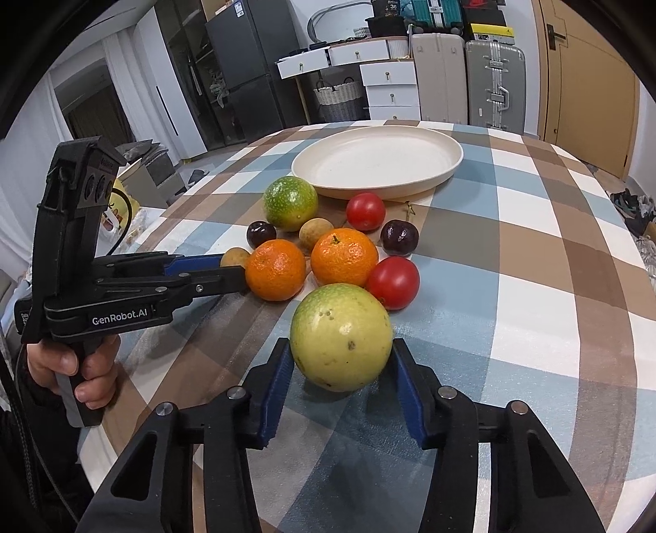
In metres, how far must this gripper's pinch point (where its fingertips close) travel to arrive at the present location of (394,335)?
0.032

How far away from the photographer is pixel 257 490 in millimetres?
92

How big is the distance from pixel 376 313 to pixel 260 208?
0.219 metres

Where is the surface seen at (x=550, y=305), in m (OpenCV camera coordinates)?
(0.139, 0.014, 0.123)

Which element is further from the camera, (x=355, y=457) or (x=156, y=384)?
(x=156, y=384)

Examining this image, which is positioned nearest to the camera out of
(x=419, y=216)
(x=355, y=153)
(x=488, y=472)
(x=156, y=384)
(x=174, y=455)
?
(x=174, y=455)

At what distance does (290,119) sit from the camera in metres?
1.672

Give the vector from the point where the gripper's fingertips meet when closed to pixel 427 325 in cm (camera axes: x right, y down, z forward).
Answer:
(4.9, -1.3, 0.9)

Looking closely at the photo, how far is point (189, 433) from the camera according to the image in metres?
0.061

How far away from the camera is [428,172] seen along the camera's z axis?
242mm

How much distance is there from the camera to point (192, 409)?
0.070 m

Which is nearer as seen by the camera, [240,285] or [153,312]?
[153,312]

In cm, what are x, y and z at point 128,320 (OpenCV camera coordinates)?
(-10.6, 1.8, 9.2)

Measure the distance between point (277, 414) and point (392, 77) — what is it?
5.466 ft

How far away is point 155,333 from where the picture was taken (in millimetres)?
177

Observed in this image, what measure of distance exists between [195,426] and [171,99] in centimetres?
335.7

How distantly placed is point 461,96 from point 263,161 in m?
1.342

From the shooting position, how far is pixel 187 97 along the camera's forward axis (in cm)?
176.6

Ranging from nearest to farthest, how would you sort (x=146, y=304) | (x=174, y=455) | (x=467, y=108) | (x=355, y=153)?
(x=174, y=455) < (x=146, y=304) < (x=355, y=153) < (x=467, y=108)

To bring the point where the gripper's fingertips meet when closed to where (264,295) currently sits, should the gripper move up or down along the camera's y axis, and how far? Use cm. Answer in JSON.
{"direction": "up", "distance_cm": 2.9}

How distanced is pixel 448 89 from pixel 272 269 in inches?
60.81

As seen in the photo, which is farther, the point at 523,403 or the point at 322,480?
the point at 322,480

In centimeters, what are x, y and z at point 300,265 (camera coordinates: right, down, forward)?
(-2.5, -1.2, 15.6)

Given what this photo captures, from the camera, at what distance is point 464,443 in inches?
2.07

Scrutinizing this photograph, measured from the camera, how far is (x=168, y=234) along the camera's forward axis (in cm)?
29.5

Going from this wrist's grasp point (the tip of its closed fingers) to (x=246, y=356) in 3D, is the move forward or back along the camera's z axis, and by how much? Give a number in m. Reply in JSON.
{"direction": "forward", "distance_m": 0.019}

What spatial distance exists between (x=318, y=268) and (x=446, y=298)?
0.266 ft
